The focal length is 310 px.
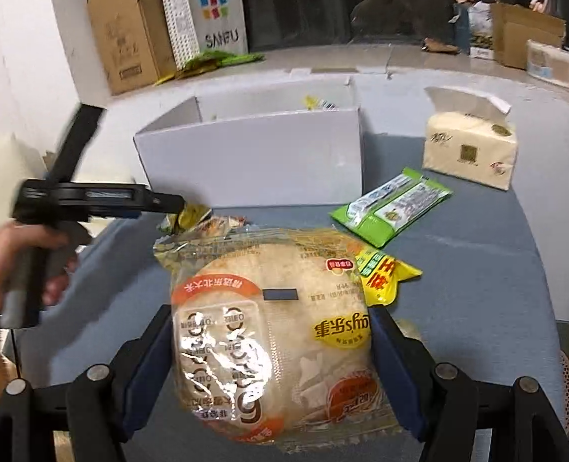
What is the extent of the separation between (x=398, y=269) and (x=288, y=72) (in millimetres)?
452

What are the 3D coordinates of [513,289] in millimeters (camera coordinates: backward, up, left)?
(-229, -55, -217)

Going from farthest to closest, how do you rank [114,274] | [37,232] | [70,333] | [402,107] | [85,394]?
[402,107], [114,274], [70,333], [37,232], [85,394]

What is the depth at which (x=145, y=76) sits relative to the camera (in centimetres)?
81.3

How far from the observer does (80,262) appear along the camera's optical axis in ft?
1.162

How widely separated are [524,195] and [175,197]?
0.626m

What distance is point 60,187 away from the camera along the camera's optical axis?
0.205 metres

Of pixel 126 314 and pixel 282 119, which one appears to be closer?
pixel 126 314

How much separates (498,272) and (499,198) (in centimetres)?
14.4

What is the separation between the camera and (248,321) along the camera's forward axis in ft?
0.323

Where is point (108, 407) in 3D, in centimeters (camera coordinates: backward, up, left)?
(-5.9, -4.5, 4.3)

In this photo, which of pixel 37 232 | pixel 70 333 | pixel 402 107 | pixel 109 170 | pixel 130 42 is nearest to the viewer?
pixel 37 232

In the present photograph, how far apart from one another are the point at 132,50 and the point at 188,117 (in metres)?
0.537

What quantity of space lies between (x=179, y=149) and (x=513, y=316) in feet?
1.330

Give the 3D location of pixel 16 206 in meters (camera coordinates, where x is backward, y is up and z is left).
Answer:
(-0.179, 0.020, 0.216)

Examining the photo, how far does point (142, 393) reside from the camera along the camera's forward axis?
0.070m

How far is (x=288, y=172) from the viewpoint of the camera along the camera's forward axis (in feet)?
1.178

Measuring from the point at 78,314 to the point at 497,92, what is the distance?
70.0cm

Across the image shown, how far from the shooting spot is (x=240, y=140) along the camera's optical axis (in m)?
0.341

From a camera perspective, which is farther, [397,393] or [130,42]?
[130,42]

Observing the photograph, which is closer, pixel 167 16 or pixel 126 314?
pixel 126 314

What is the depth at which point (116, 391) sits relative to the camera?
62 millimetres

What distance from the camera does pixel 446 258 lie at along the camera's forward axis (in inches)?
10.85
